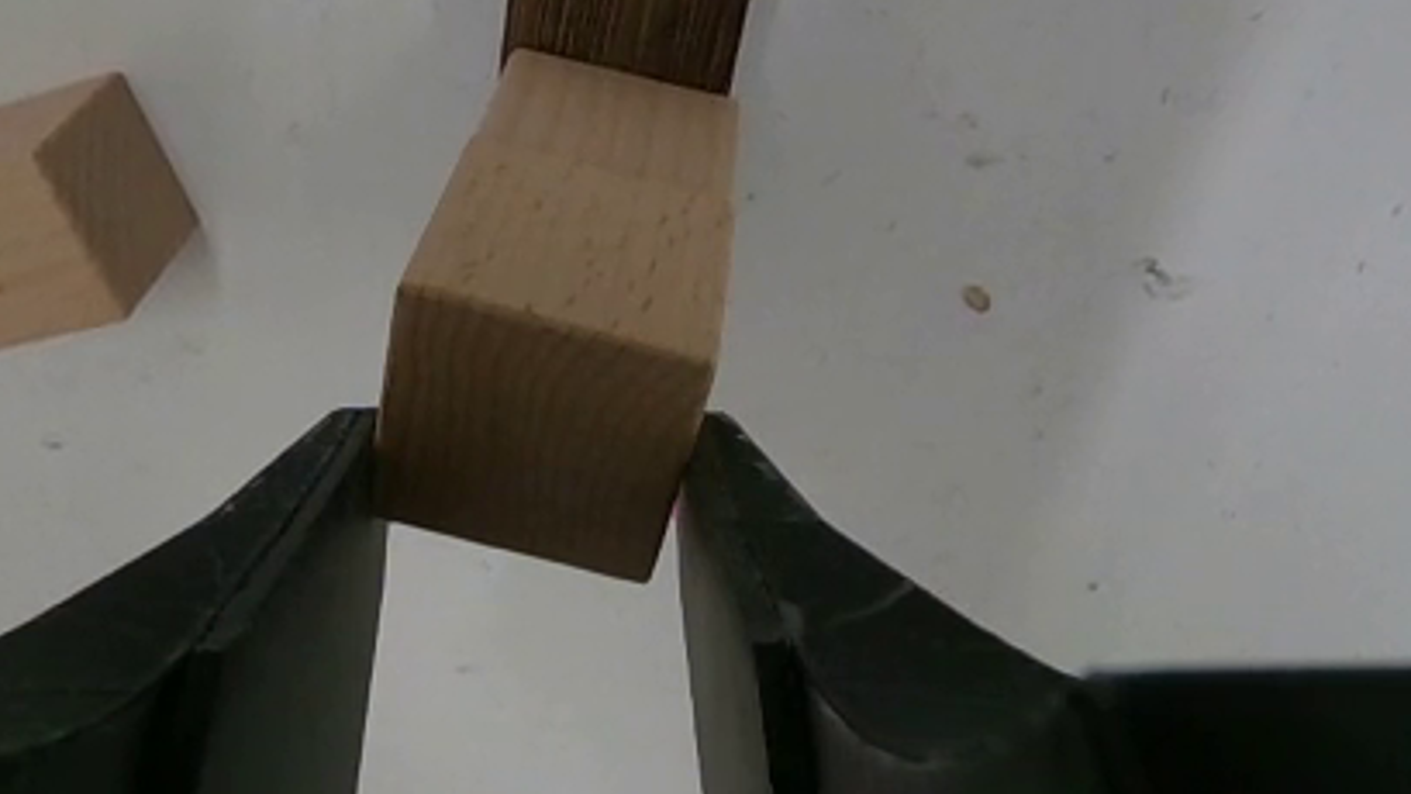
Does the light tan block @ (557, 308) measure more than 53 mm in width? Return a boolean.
False

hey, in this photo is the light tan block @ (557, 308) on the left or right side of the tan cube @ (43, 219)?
Right.

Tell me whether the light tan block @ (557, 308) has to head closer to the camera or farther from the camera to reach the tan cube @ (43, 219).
Farther.

